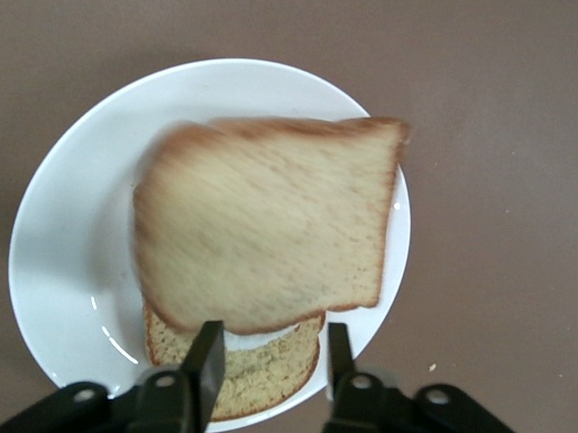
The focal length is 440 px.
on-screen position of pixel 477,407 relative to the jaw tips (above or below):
below
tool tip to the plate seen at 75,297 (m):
0.13
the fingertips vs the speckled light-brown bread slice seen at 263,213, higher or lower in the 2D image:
lower
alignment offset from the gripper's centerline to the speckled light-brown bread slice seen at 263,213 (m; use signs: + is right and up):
-0.01, 0.04
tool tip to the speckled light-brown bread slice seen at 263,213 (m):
0.07
